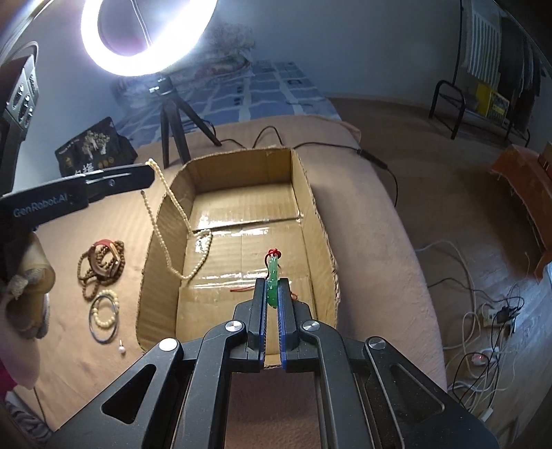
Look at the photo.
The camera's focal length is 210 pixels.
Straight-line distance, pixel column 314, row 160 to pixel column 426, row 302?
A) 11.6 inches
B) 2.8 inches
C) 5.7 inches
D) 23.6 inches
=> A
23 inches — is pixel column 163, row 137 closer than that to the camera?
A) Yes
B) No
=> A
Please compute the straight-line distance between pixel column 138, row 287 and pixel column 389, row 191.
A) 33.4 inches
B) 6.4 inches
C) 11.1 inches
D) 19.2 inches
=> A
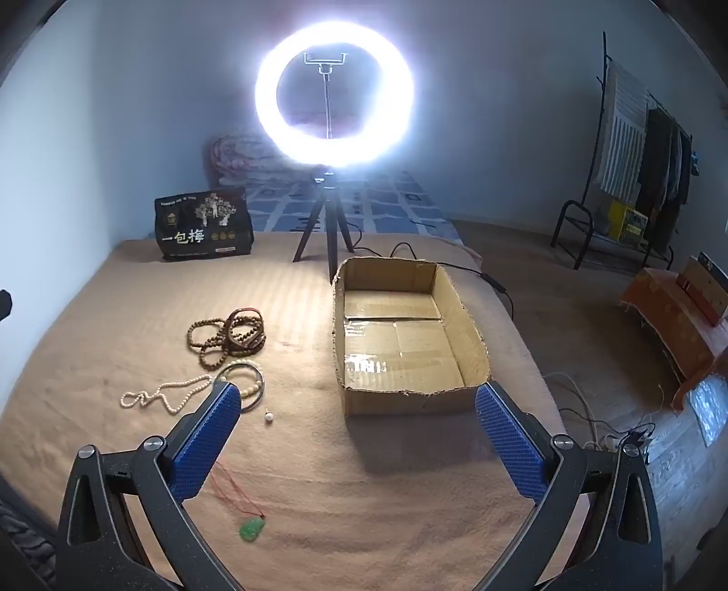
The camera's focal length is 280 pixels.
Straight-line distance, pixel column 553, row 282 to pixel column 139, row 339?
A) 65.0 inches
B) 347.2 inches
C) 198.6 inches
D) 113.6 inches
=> A
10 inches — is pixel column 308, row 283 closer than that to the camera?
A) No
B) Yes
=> A
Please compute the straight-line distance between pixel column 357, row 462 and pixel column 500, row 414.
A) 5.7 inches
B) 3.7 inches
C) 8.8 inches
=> C
